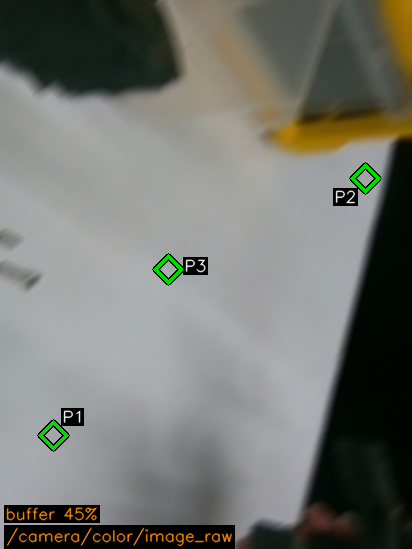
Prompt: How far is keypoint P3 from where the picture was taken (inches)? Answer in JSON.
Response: {"value_in": 12.2}

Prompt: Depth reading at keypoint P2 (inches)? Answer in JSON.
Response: {"value_in": 20.8}

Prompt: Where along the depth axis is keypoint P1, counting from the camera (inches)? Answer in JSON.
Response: {"value_in": 9.9}

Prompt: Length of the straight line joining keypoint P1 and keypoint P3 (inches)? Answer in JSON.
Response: {"value_in": 4.5}

